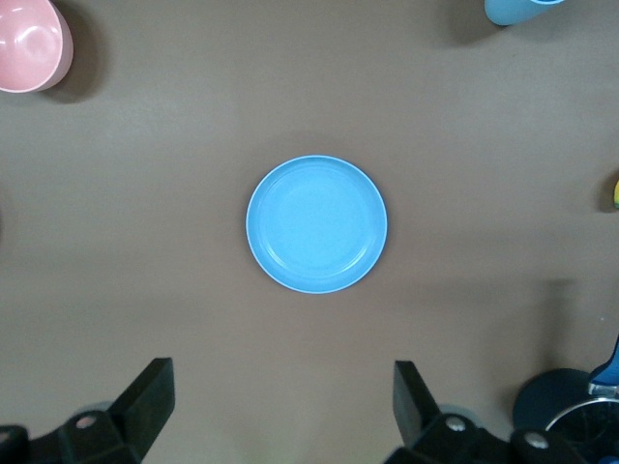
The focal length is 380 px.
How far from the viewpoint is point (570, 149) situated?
514 mm

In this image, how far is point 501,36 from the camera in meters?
0.488

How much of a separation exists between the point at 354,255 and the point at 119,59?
42.7 centimetres

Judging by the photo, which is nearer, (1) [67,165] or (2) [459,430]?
(2) [459,430]

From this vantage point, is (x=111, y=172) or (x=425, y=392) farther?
(x=111, y=172)

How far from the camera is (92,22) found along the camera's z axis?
1.647ft

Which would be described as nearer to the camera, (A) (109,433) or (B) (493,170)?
(A) (109,433)

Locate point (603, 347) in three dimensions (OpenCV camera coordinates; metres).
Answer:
(0.449, 0.176, 0.572)

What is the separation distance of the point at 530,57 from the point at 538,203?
0.198m

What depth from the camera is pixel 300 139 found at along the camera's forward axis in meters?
0.524

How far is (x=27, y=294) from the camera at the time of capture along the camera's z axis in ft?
1.922

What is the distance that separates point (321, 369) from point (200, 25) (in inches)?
20.95

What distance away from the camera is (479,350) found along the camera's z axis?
1.901 ft

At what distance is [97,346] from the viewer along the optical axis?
60.1 centimetres

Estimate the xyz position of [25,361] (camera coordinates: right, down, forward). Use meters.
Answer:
(-0.471, 0.210, 0.610)

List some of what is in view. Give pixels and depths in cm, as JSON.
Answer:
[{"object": "blue plate", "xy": [316, 222], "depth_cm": 54.1}]

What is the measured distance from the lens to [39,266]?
1.888 ft

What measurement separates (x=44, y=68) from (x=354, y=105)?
0.429m
